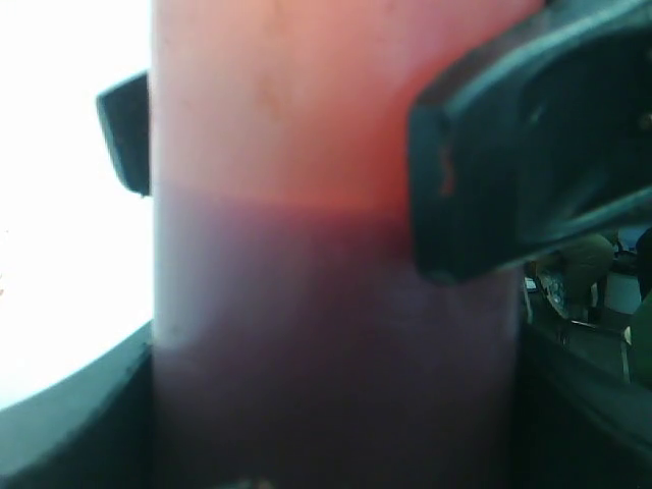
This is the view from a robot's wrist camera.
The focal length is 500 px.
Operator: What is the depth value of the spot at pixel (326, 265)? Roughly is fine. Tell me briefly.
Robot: 77 mm.
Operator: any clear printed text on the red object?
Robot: No, there's no readable text on it, just blurry red that goes darker lower down.
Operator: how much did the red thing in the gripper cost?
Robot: Can't tell, nothing in the photo shows its price.
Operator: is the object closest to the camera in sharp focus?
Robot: No, it's blurry.
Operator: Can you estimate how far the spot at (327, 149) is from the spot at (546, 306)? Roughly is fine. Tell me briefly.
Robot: I'd say 3367 mm.
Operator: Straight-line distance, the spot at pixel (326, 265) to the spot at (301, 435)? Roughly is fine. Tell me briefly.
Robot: Around 29 mm, point to point.
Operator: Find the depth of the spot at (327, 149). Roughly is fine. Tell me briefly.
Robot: Roughly 74 mm.
